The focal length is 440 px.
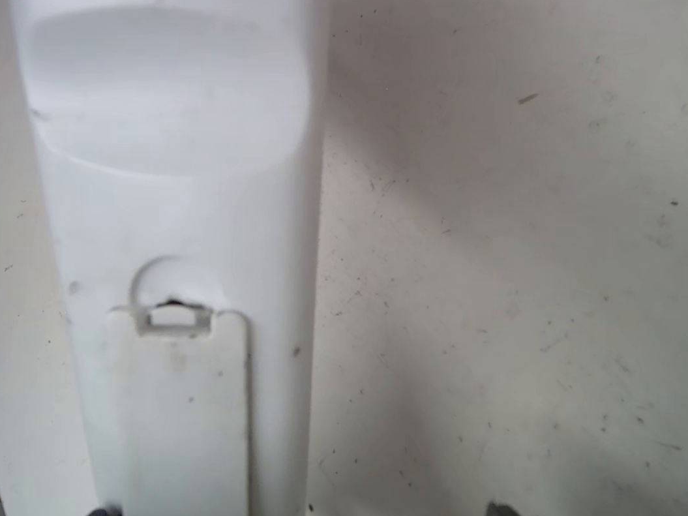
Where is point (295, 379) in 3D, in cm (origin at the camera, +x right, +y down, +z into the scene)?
(-1.0, 2.2, 8.3)

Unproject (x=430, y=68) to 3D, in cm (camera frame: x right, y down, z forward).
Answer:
(4.0, -8.4, 21.9)

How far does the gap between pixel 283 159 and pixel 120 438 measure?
58 mm

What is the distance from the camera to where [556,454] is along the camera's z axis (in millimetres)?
148

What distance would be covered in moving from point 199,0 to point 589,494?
0.16 meters

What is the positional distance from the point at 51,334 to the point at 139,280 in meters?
0.18

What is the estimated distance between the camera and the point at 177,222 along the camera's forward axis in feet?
0.23

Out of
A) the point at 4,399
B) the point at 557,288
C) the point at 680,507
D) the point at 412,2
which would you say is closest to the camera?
the point at 680,507

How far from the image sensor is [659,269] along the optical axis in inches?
6.48

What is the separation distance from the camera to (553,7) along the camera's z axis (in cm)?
21.7

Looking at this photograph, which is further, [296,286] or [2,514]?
[2,514]

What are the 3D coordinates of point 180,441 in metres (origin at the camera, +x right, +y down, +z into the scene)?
(-0.031, 0.033, 0.080)

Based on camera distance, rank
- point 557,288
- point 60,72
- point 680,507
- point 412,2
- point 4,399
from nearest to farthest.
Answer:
1. point 60,72
2. point 680,507
3. point 557,288
4. point 4,399
5. point 412,2

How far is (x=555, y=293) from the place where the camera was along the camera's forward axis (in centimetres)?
16.8

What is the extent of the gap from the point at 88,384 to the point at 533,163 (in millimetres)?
177

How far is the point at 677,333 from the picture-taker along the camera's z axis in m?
0.16

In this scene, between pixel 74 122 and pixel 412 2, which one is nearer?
pixel 74 122

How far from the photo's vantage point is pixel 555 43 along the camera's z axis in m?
0.21

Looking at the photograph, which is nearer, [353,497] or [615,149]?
[353,497]

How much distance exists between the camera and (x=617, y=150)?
0.18 meters

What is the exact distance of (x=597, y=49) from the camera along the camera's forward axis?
20.4cm

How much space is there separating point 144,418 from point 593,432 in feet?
0.46
